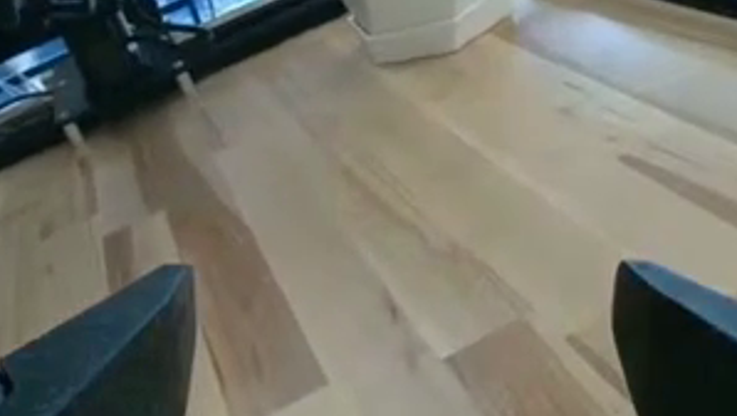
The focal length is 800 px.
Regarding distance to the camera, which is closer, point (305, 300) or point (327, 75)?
point (305, 300)

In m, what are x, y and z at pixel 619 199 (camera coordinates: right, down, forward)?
(0.117, -0.004, 0.382)

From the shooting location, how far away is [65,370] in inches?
2.86

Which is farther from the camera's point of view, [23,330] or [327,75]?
[327,75]

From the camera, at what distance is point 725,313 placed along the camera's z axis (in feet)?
0.296

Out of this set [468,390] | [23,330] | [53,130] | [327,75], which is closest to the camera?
[468,390]

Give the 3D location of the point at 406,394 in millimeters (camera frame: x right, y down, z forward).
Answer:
(15, 73, 320)

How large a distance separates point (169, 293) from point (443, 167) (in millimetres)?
372

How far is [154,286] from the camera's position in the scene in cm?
9.5

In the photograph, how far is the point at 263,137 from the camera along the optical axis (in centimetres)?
57.1

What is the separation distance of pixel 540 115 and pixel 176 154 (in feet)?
0.899

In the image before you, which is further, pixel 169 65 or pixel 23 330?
pixel 169 65

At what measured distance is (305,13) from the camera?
75.8cm

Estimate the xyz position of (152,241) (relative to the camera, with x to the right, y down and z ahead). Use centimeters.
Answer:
(-13.4, 2.0, 49.3)

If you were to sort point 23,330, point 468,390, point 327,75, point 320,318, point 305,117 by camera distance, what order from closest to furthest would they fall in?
point 468,390
point 320,318
point 23,330
point 305,117
point 327,75

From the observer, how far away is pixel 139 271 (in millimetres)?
466

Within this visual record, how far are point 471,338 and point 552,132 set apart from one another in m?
0.162

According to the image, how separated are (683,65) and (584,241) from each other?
0.541 feet

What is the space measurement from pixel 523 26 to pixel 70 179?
366 mm

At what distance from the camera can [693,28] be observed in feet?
1.646

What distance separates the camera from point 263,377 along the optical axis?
35.5cm

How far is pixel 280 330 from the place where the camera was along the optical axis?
1.244 feet

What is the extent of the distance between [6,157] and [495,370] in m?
0.537
